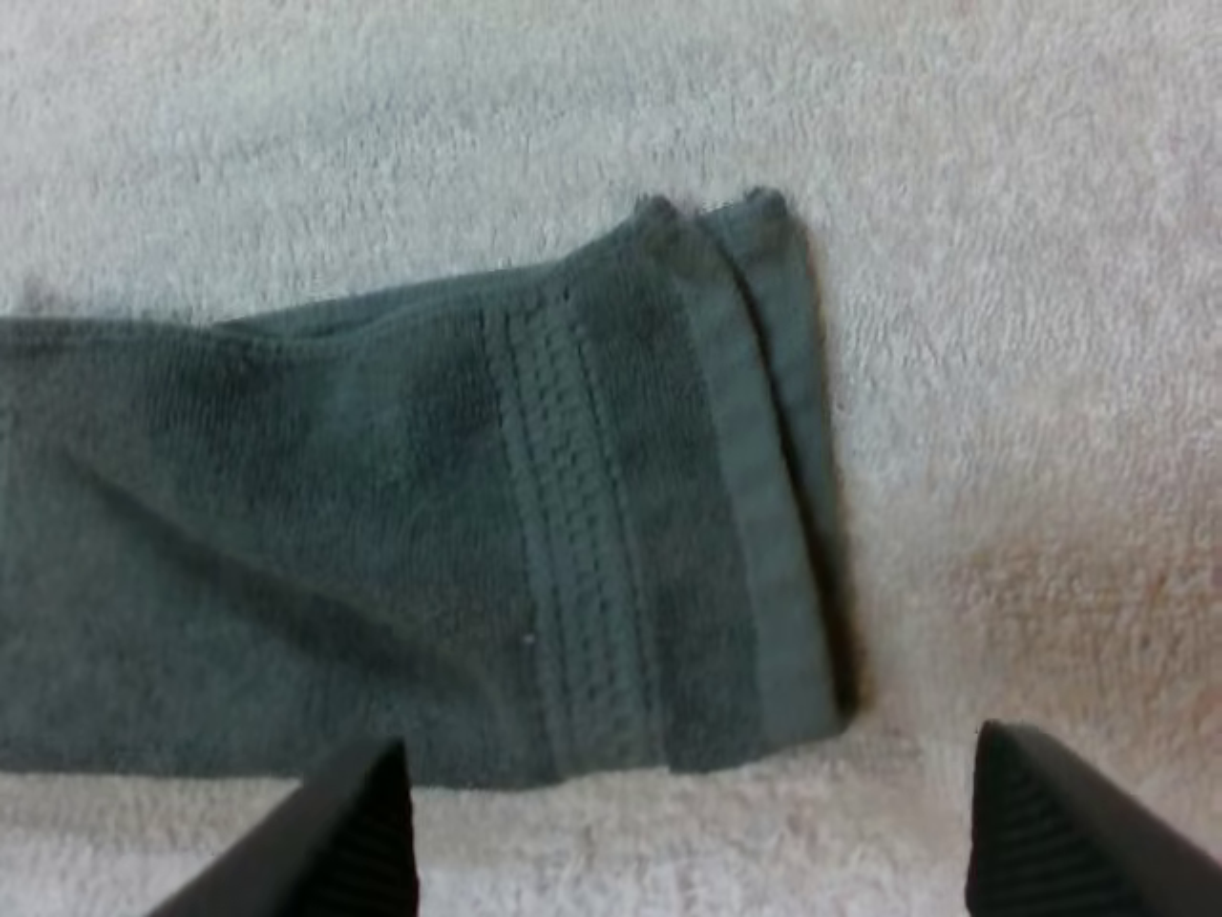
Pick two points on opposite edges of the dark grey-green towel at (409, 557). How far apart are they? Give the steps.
Actual size ≈ 13.6 cm
Opposite edges: (386, 291), (430, 781)
Apparent size = √((430 − 386)² + (781 − 291)²) = 492 px
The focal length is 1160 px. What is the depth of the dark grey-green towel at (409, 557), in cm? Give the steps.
Depth = focal length × actual size ÷ apparent size = 1160 × 13.6 ÷ 492 = 32.1 cm
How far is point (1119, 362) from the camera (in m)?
0.26
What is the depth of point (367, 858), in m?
0.10
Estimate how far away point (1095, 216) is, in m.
0.27
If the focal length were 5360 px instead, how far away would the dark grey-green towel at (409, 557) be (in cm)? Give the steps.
Depth = focal length × actual size ÷ apparent size = 5360 × 13.6 ÷ 492 = 148.2 cm
